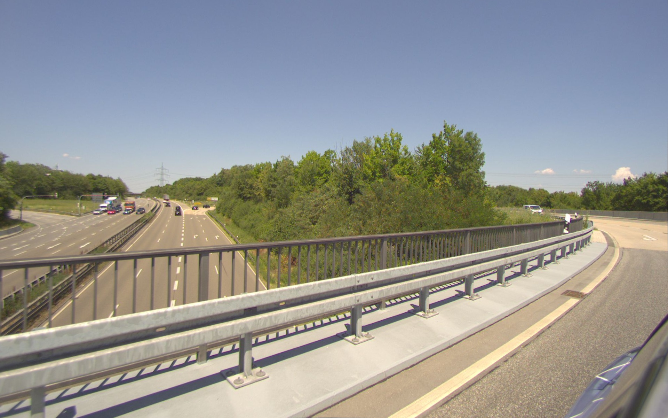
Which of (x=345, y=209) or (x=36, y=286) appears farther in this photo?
(x=345, y=209)

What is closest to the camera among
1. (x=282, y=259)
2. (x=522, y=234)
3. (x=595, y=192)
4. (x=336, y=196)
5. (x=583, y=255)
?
(x=522, y=234)

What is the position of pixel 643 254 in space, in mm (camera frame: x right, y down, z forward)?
(10726, 1613, 11793)

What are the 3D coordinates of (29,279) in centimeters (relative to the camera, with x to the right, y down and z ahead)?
(-2635, 629, 3033)

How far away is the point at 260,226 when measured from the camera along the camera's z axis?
59.2 m

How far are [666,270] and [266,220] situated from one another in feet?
179

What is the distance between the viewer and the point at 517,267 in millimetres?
7941

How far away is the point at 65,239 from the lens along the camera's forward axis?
53.0 meters

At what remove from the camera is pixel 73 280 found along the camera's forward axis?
94.9 ft

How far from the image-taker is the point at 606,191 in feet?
251

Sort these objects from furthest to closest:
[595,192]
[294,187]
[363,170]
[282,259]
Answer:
[595,192], [294,187], [363,170], [282,259]

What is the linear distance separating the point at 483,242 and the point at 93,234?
68134 millimetres

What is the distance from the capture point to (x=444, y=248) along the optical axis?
18.9ft

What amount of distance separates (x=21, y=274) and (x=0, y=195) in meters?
48.5

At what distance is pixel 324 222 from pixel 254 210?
35879mm

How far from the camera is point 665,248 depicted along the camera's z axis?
13379 mm

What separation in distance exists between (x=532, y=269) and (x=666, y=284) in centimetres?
235

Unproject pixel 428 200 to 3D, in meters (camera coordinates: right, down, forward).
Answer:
(9.18, -0.36, 31.98)

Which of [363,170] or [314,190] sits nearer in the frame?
[363,170]

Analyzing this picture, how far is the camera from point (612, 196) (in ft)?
256

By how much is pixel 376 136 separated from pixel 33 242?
169ft

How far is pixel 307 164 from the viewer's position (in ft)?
205

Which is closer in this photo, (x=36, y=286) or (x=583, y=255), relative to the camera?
(x=583, y=255)
